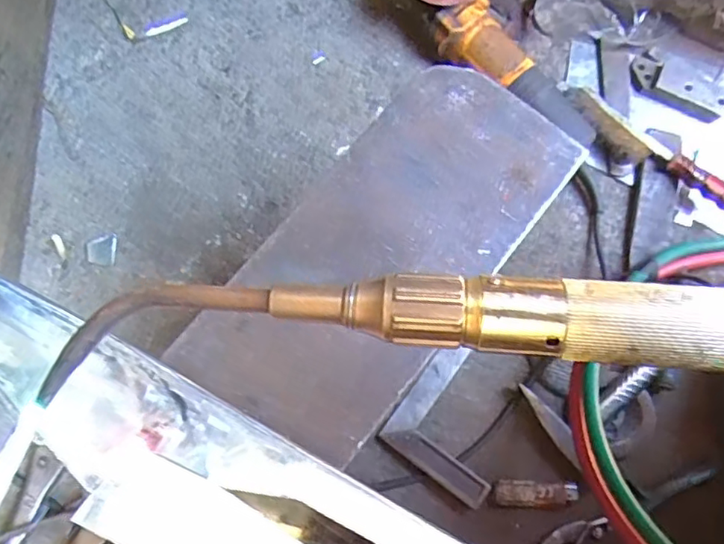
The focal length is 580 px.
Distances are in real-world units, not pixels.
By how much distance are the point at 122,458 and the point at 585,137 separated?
0.561 metres

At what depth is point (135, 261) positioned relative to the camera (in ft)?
2.004

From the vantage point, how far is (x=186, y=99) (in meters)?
0.659

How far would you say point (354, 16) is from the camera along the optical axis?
0.694 metres

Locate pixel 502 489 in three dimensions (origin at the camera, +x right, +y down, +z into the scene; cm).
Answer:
(13.5, 20.9, 55.3)

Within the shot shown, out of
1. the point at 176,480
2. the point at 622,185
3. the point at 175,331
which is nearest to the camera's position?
the point at 176,480

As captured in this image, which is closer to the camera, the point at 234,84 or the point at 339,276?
the point at 339,276

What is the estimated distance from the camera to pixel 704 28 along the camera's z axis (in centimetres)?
68.6

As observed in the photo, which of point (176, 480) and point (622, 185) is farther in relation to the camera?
point (622, 185)

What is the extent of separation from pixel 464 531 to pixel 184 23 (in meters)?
0.631

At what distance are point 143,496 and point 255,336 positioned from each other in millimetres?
110

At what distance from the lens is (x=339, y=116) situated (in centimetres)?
66.4

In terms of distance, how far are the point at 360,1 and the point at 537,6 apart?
0.716 ft

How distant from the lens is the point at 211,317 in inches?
13.48

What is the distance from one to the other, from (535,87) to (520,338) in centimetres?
50.3

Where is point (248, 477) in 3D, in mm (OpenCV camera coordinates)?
(-52, 94, 264)

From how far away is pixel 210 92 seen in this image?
26.11 inches

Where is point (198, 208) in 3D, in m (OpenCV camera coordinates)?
(-0.179, -0.070, 0.629)

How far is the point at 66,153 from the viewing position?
25.20 inches

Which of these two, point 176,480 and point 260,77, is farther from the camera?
point 260,77

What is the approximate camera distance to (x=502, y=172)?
0.375 m

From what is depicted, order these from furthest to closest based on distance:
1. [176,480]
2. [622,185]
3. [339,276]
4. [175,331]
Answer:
[622,185], [175,331], [339,276], [176,480]

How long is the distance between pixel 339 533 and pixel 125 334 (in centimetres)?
40.5
